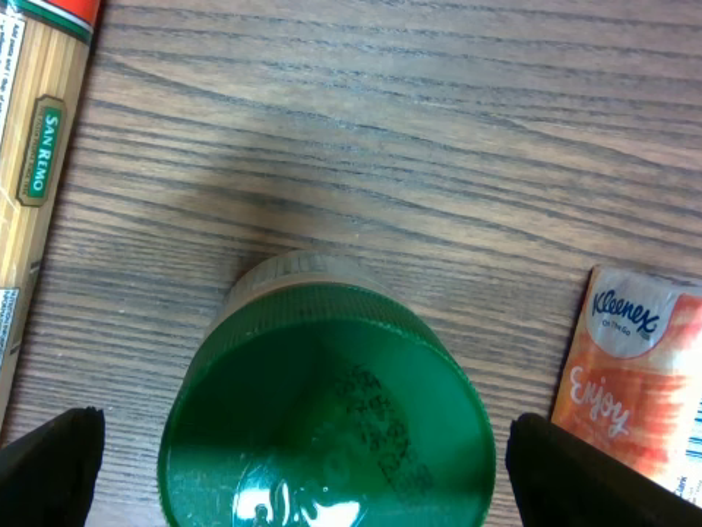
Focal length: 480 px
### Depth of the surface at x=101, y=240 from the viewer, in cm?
15.7 centimetres from the camera.

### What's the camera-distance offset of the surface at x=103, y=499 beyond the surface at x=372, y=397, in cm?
Something like 8.5 centimetres.

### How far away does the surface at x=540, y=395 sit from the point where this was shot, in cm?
The surface at x=540, y=395 sits about 18.7 centimetres away.

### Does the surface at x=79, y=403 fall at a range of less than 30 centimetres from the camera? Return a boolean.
true

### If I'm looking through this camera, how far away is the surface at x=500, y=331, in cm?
About 18.1 centimetres from the camera.

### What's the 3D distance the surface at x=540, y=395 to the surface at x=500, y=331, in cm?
About 3.1 centimetres.

